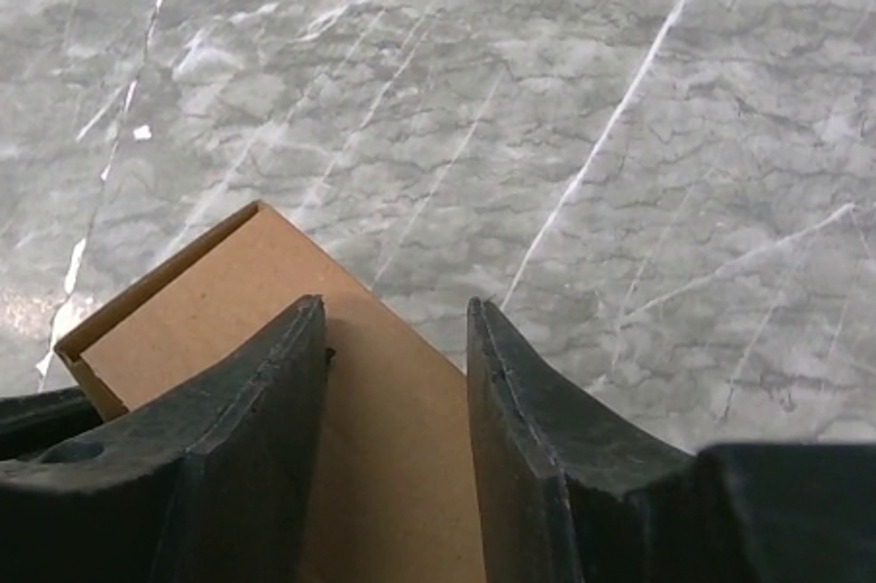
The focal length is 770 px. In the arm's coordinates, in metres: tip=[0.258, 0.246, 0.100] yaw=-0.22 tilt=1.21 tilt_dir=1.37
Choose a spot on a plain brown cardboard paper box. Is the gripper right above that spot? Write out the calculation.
Plain brown cardboard paper box: at (394, 578)
Spot straight below the gripper: (394, 324)
Gap right in the image ≈ 0.002 m
Gap up in the image ≈ -0.046 m
Image right, in the arm's axes = (cos(yaw), sin(yaw)) = (cos(-0.22), sin(-0.22)) = (0.976, -0.218)
Image up, in the arm's axes = (-sin(yaw), cos(yaw)) = (0.218, 0.976)
Move = gap right · image right + gap up · image up = 0.002 · (0.976, -0.218) + (-0.046) · (0.218, 0.976) = (-0.008, -0.045) m
Target = tip + move = (0.258, 0.246) + (-0.008, -0.045) = (0.250, 0.201) m
Distance to move = √((-0.008)² + (-0.045)²) = 0.046 m
Lined up (within 0.02 m)? 0.046 ≥ 0.02, so no
